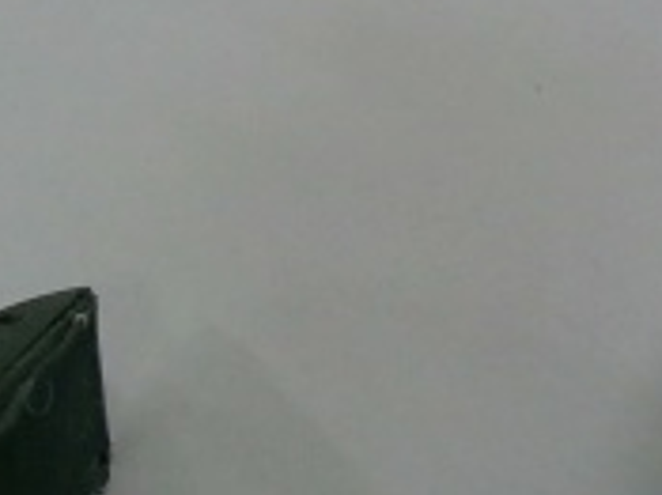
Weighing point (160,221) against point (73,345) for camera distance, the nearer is point (73,345).
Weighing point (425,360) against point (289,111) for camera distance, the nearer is point (425,360).
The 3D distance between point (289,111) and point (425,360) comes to 4.8 cm.
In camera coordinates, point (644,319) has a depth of 11.2 cm.
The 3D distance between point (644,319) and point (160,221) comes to 7.1 cm.
